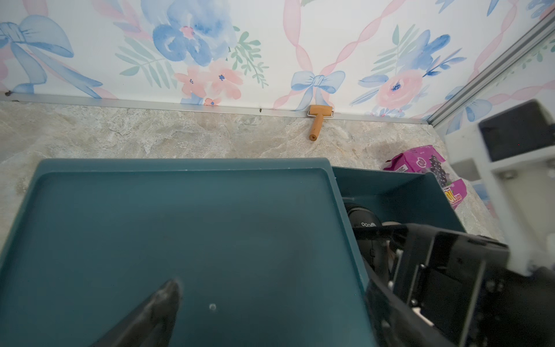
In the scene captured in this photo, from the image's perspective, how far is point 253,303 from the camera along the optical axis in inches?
4.40

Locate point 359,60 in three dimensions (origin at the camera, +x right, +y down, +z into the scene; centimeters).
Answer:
(21.0, -26.5, 47.3)

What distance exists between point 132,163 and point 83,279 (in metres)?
0.064

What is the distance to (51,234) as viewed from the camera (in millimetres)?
102

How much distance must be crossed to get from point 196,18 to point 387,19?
0.385 meters

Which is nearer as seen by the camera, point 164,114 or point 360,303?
point 360,303

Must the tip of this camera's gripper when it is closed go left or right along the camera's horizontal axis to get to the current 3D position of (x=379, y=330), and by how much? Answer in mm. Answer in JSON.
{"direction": "right", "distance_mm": 46}

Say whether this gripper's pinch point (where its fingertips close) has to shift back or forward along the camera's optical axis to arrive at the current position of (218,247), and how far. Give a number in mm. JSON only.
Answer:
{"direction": "forward", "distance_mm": 25}

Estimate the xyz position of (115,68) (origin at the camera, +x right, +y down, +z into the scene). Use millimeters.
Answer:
(-309, -199, 380)

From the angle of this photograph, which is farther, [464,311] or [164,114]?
[164,114]

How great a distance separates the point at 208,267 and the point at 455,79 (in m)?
0.808

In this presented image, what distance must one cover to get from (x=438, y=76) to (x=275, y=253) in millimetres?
715

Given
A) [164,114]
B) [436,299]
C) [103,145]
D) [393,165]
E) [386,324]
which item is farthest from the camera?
[393,165]

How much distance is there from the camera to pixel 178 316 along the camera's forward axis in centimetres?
10.1

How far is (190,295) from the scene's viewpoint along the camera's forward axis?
0.106 m

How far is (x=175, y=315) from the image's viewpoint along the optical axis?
9.0 centimetres

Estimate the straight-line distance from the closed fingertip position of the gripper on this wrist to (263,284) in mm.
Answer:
25

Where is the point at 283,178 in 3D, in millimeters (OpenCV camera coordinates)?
(8, 1, 153)

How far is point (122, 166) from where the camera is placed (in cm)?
12.6

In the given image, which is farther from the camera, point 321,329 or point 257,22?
point 257,22

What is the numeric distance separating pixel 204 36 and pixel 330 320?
446 millimetres

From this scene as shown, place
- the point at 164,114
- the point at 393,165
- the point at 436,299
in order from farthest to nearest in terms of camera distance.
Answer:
1. the point at 393,165
2. the point at 164,114
3. the point at 436,299

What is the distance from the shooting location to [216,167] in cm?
14.3

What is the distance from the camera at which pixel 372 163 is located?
505 millimetres

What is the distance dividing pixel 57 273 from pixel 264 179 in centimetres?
12.1

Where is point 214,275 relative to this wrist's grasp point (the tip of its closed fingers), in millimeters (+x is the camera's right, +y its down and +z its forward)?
(-34, 4, 18)

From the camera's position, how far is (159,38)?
1.167 ft
